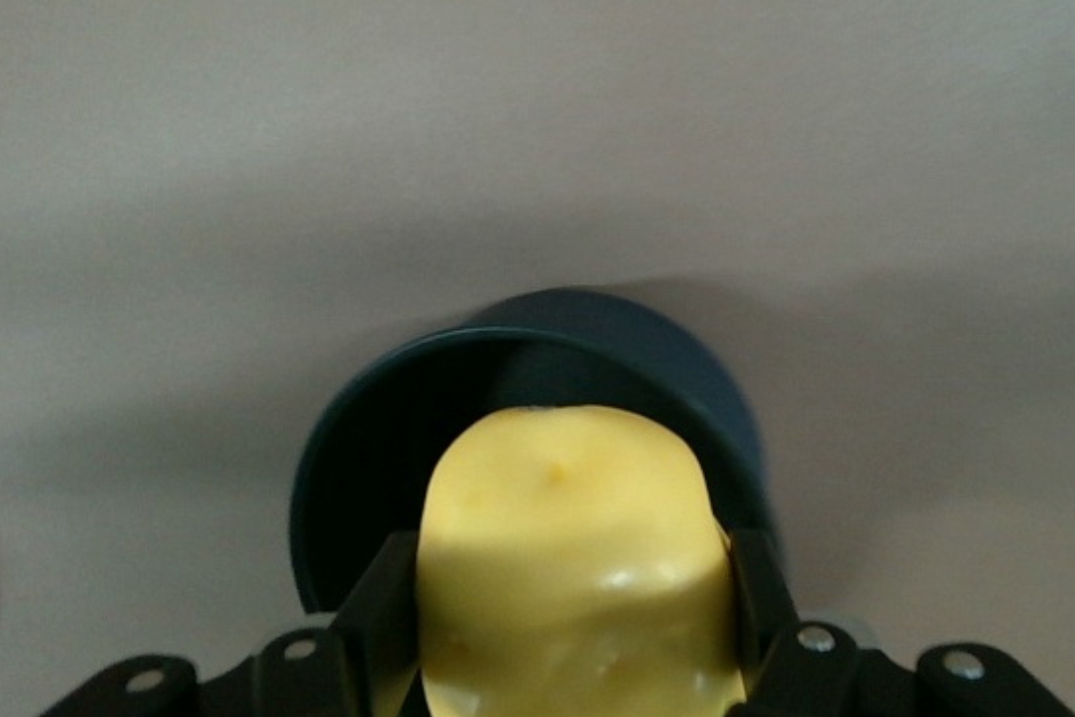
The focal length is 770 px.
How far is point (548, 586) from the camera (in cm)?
12.8
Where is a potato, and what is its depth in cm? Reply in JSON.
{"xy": [578, 578], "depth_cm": 12.8}
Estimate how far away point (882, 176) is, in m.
0.291
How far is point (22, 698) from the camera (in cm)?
41.8
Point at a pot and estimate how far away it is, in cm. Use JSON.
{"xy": [377, 439], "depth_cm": 30.6}
